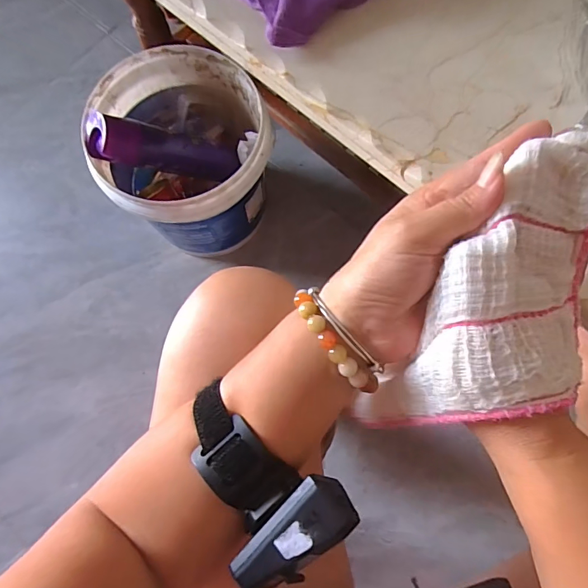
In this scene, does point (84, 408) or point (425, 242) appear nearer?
point (425, 242)

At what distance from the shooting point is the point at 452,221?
0.208 meters

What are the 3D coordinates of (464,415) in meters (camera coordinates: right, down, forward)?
(0.087, 0.062, 0.219)

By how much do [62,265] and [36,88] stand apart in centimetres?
39.4

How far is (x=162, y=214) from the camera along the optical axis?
0.574 metres

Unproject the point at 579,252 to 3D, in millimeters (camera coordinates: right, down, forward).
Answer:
(151, -22, 226)

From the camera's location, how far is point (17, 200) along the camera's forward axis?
0.818m

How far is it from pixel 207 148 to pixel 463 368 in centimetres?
57.5

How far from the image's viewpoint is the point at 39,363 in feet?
2.556

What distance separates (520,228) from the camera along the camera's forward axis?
0.212m

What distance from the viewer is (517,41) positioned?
0.382 meters

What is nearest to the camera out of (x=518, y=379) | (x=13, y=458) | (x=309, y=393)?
(x=518, y=379)

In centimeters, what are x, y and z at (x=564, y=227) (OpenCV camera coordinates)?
(13.8, -3.4, 21.9)

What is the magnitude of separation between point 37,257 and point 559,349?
85.2cm

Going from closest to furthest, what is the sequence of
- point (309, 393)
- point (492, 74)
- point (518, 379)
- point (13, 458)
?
point (518, 379)
point (309, 393)
point (492, 74)
point (13, 458)

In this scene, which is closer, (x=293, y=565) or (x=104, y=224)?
(x=293, y=565)

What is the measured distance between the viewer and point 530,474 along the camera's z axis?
0.692 feet

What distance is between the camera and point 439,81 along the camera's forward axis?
1.202 ft

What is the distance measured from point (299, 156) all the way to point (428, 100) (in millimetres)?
515

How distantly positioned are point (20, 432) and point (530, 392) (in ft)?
2.748

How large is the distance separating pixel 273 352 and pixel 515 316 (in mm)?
126

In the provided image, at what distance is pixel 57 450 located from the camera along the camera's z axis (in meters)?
0.747

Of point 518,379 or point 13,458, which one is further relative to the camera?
point 13,458
